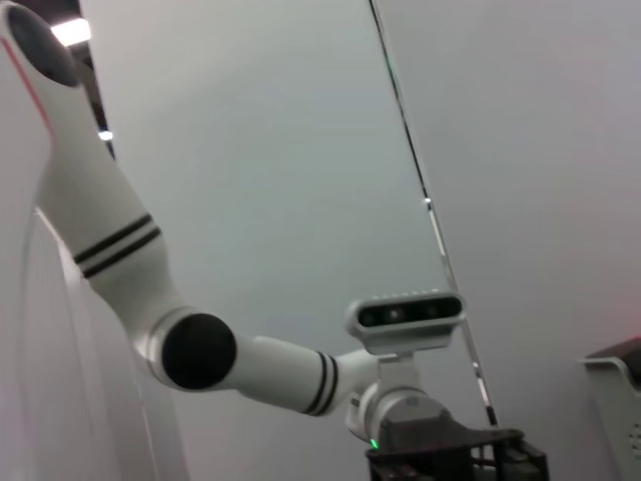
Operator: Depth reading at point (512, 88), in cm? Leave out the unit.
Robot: 76.0
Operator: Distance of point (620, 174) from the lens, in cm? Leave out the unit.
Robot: 70.2
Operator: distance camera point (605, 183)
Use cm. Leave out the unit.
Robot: 70.5
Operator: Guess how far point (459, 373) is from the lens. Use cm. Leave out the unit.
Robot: 72.8
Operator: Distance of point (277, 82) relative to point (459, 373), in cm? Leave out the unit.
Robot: 45.5
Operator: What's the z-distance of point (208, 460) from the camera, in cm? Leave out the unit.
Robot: 78.6
